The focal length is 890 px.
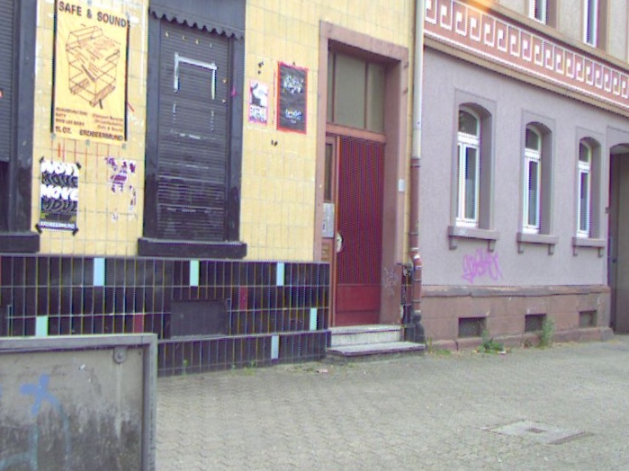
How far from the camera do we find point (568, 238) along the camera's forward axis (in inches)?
646

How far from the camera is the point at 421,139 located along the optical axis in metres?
12.3

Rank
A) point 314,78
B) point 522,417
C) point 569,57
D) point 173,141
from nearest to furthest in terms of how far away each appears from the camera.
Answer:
point 522,417 < point 173,141 < point 314,78 < point 569,57

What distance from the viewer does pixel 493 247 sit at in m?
14.2

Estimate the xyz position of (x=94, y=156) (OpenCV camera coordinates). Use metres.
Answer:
(-2.01, -0.70, 7.99)

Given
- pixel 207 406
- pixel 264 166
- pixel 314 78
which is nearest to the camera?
pixel 207 406

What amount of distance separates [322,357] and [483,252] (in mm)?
4319

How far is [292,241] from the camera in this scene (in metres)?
10.3

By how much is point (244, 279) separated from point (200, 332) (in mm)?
807

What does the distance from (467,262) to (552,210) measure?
3109 millimetres

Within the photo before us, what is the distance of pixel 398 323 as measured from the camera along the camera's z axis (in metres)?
11.9

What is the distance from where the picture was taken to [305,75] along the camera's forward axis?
10447 millimetres

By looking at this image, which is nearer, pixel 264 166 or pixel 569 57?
pixel 264 166

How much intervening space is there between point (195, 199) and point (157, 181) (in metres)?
0.57

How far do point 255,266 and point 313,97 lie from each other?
2.21 meters

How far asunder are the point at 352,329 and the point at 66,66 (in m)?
4.96

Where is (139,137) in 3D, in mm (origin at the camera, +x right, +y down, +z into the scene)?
(-1679, -911, 8407)

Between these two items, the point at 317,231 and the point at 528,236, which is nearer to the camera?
the point at 317,231

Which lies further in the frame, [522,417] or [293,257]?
[293,257]

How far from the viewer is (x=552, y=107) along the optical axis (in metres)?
15.8

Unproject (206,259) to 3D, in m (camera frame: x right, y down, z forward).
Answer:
(-1.11, 0.23, 9.01)

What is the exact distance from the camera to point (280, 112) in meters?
10.1

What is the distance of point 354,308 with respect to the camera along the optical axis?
11.7m
